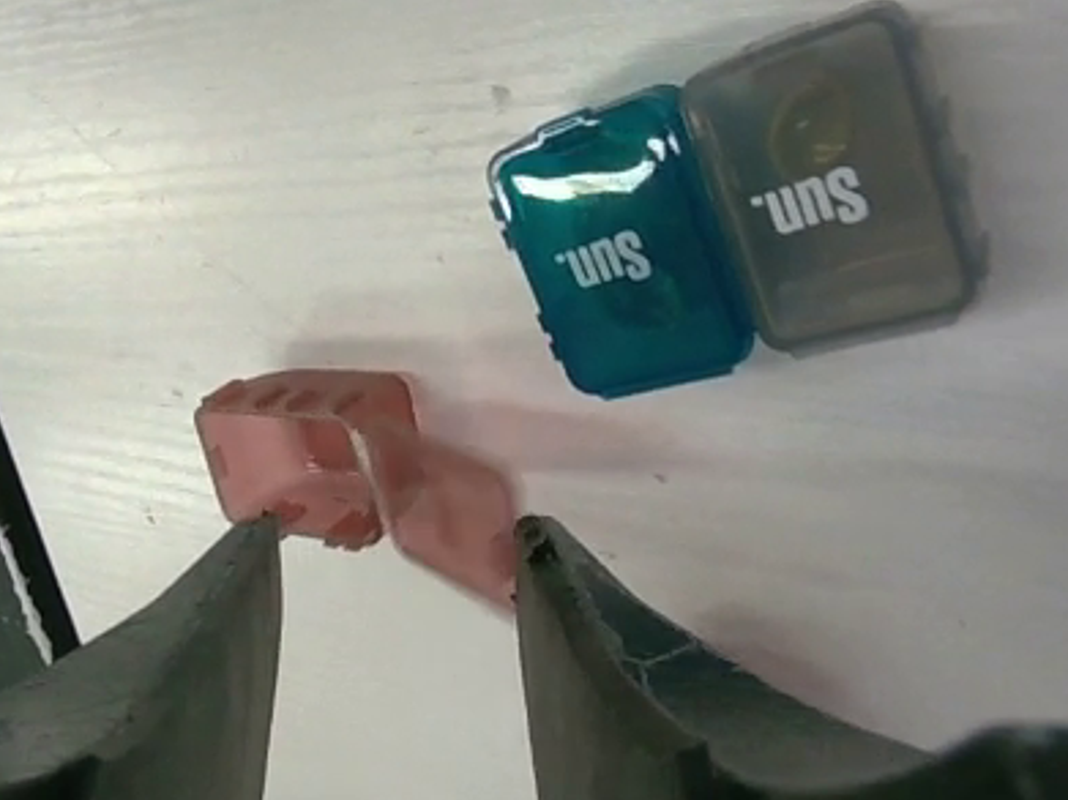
Prompt: What's the camera depth reading for the grey box?
a) 5.0 in
b) 2.3 in
Response: a) 5.0 in

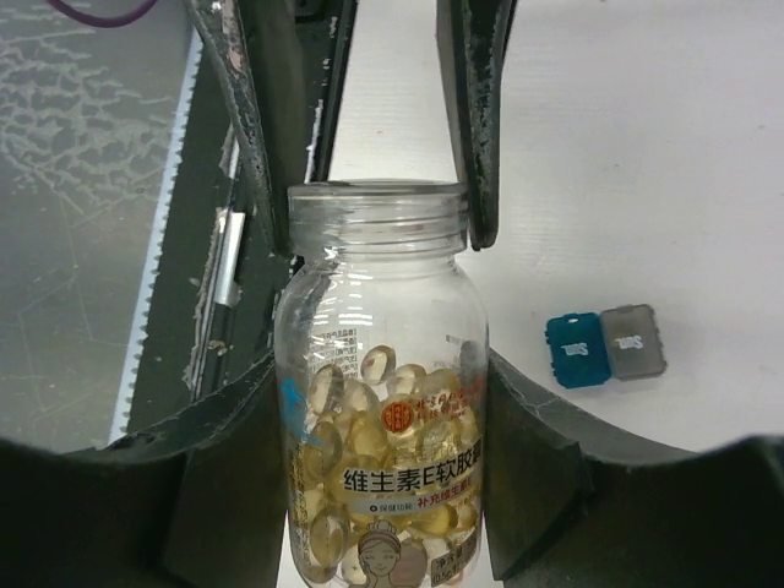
Prompt: What's the camera depth reading for the grey box?
a) 10.1 in
b) 20.0 in
c) 7.1 in
d) 14.2 in
Response: a) 10.1 in

